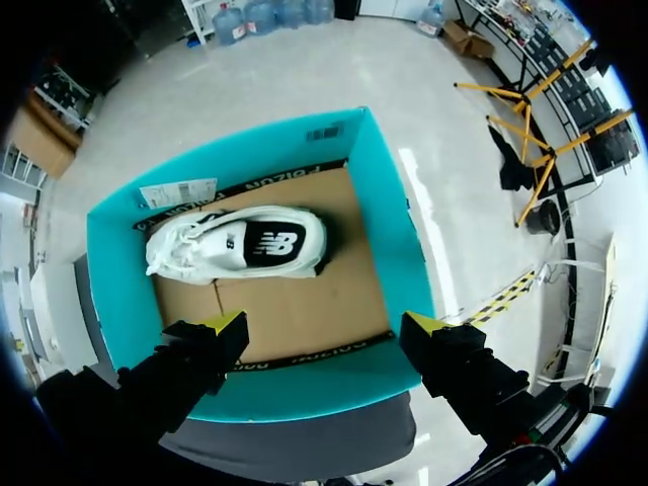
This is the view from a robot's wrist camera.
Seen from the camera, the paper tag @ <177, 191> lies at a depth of 23 centimeters.
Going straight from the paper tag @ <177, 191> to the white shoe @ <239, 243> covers 12 centimeters.
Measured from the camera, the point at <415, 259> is 18 centimeters away.
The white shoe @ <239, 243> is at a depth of 23 centimeters.
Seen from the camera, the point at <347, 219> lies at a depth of 32 centimeters.
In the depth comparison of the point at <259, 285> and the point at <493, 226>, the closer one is the point at <259, 285>.
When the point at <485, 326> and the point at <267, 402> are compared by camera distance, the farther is the point at <485, 326>.
